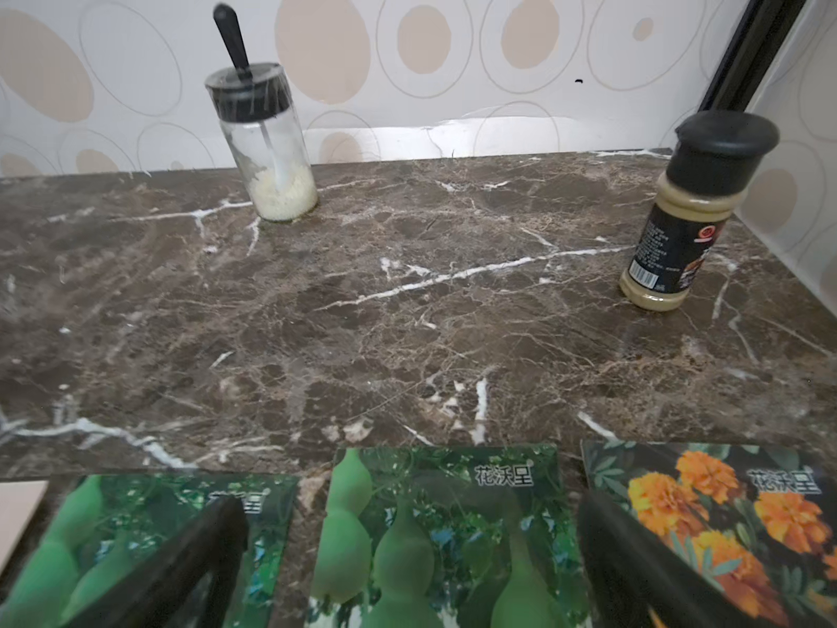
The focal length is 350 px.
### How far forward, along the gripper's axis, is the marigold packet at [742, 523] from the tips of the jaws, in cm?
3.9 centimeters forward.

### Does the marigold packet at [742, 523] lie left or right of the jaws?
My answer: right.

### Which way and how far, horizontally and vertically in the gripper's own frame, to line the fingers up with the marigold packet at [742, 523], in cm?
You'd move 14.7 centimeters right and 6.1 centimeters down.

